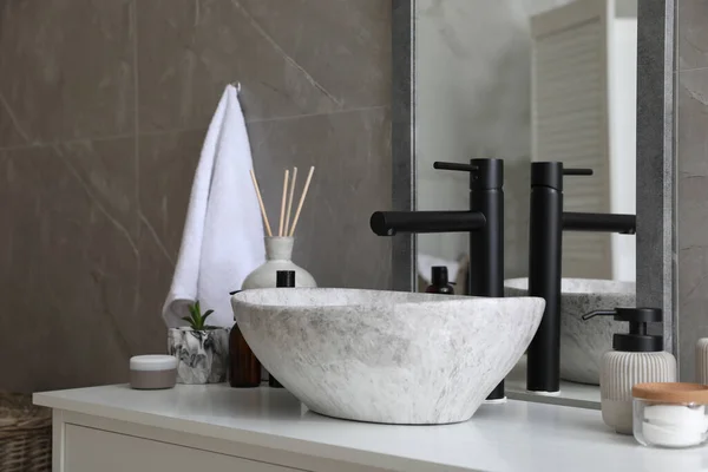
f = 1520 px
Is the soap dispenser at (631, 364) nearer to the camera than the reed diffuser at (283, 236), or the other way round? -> soap dispenser
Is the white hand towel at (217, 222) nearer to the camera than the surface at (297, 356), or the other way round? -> surface at (297, 356)
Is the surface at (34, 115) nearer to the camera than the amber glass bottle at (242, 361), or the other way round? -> amber glass bottle at (242, 361)
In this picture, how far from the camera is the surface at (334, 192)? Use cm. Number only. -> 238
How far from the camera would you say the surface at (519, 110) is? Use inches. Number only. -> 83
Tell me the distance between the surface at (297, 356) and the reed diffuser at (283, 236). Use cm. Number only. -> 50
